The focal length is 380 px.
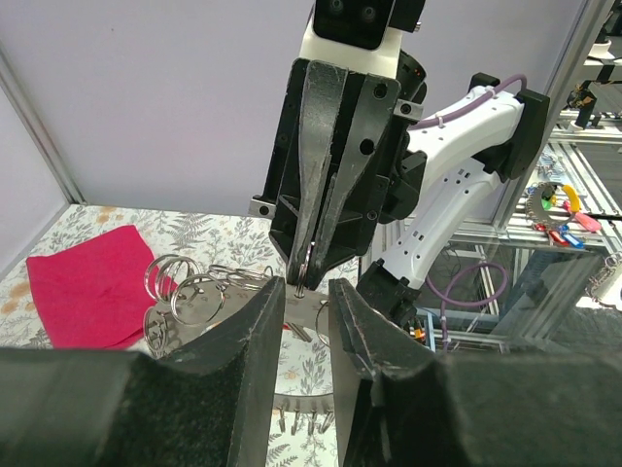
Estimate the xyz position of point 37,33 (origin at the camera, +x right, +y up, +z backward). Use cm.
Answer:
(-50.8, 37.8, -68.9)

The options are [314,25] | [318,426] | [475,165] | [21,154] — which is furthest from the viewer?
[21,154]

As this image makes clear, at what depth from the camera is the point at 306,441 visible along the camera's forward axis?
0.526 meters

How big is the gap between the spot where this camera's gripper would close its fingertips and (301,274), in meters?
0.006

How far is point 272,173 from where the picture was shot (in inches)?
9.26

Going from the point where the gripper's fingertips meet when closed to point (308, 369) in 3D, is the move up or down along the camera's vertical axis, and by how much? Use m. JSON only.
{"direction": "down", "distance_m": 0.189}

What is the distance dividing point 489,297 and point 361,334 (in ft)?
2.287

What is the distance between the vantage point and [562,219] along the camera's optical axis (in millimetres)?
845

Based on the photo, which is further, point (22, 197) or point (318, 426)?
point (22, 197)

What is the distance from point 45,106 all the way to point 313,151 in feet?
2.844

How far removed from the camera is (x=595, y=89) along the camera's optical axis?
1054 millimetres

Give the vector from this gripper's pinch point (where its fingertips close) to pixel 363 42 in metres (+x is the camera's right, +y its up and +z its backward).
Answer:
(0.032, 0.128, -0.059)

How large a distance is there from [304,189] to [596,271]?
32.78 inches

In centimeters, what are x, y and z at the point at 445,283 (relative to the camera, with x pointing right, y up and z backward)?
(25.7, -8.7, -73.5)

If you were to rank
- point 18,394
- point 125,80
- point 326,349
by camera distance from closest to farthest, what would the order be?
point 18,394
point 326,349
point 125,80

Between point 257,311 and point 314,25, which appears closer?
point 257,311

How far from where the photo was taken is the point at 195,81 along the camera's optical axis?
716 millimetres

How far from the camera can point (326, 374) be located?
1.953ft

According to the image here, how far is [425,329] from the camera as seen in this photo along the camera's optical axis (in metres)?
0.660

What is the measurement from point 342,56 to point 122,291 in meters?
0.641

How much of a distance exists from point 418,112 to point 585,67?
0.698m

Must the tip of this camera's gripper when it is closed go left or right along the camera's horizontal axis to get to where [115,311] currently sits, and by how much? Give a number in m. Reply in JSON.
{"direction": "left", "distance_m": 0.346}

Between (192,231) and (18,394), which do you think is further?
(192,231)

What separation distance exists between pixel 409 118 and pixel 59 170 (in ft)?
3.101

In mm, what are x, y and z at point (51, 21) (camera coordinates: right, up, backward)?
(-470, 390, -672)

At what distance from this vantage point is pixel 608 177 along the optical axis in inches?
38.19

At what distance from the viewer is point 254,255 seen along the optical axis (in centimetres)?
78.3
